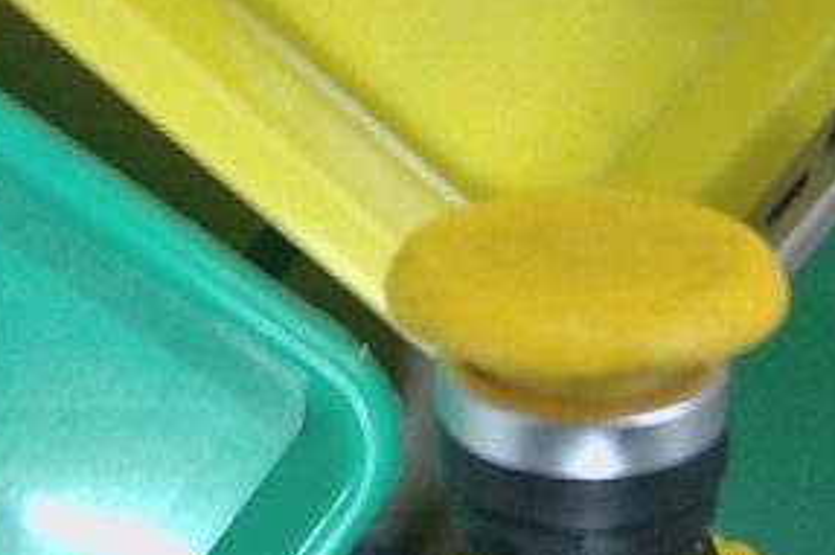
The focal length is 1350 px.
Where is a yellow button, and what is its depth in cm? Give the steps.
Position in the image: (580, 297)
Edges: (388, 297), (786, 297)
Size in the image = 786 - 388 = 398 px
Physical size ~ 3.9 cm
Distance from the camera = focal length * physical size / size in the image = 1350 * 3.9 / 398 = 13.2 cm
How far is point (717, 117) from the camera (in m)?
0.303
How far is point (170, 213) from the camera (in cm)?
27.7
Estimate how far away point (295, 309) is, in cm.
28.0
